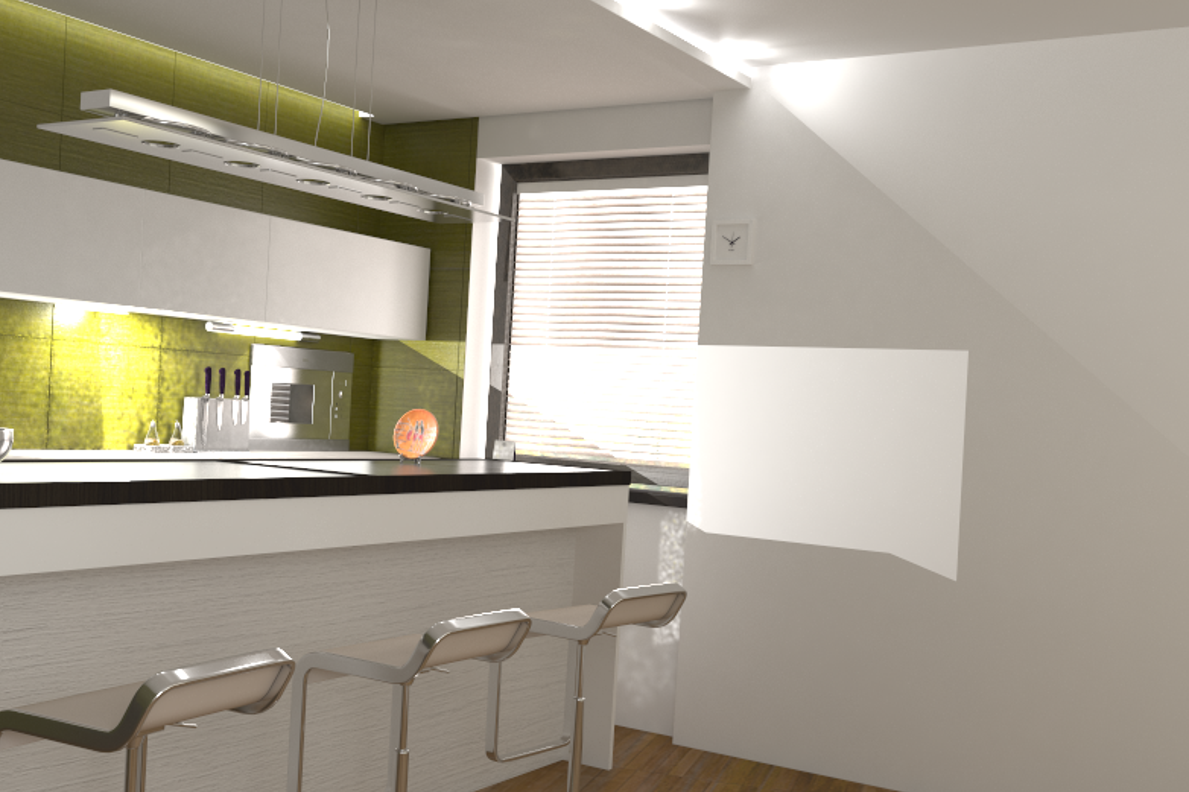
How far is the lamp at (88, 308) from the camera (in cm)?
516.2
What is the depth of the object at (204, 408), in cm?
547.9
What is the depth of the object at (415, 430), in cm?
477.0
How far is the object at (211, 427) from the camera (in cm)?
559.3
